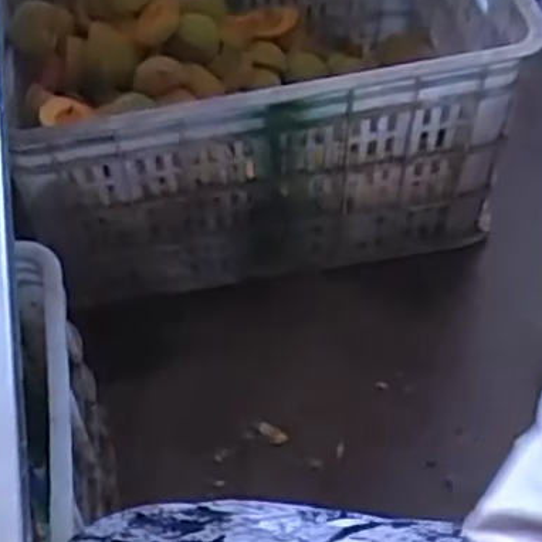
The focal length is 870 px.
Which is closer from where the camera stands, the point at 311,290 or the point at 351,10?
the point at 311,290

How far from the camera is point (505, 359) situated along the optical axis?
1057 millimetres

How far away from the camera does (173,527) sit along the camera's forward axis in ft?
1.571

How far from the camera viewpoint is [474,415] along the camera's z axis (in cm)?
90.9

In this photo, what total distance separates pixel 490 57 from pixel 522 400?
1.154 ft

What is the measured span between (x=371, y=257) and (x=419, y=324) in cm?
10.9

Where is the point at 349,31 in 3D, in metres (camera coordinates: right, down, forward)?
(0.101, -0.311, 1.180)

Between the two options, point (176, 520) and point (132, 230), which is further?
point (132, 230)

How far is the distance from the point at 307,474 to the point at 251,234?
263 mm

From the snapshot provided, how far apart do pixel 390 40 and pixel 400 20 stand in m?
0.037

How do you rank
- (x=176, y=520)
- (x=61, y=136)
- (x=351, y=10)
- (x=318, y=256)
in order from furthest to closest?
(x=351, y=10) > (x=318, y=256) > (x=61, y=136) > (x=176, y=520)

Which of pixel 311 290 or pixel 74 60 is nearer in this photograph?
pixel 74 60

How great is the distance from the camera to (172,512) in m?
0.501

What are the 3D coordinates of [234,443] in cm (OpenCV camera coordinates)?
(-3.7, 17.6, 87.6)

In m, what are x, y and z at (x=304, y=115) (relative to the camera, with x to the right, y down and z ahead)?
(0.030, -0.143, 0.827)

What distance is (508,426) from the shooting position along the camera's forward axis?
894mm

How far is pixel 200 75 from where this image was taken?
0.949m

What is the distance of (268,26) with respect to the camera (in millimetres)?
1069

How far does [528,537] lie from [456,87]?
56.3 centimetres

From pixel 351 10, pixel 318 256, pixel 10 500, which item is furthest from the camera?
pixel 351 10

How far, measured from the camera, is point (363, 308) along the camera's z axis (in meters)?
1.043

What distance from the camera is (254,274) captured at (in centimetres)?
99.5

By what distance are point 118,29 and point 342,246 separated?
1.109ft
